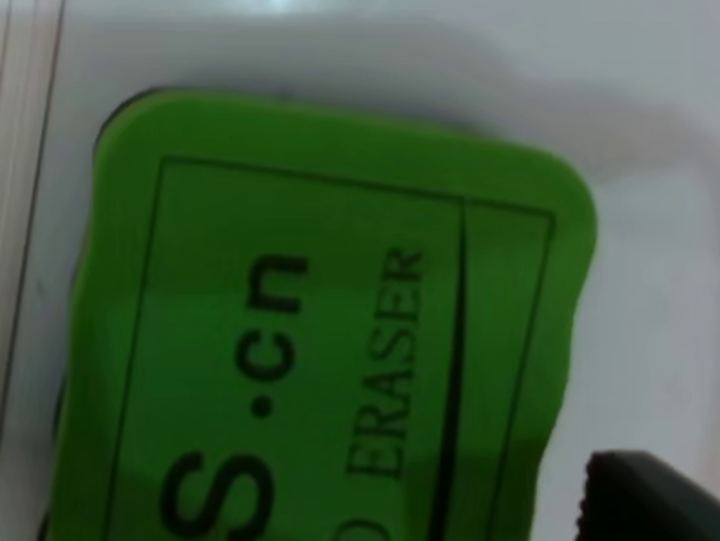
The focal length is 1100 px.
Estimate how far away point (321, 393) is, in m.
0.120
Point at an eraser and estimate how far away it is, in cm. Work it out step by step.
Pixel: (338, 396)
Opposite edges: (69, 364), (551, 427)
Size in pixels = √((551 − 69)² + (427 − 364)²) = 486 px
Actual size ≈ 5.4 cm
Depth = focal length × actual size / size in pixels = 1100 × 5.4 / 486 = 12.2 cm
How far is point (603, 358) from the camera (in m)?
0.153
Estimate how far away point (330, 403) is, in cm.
12.1
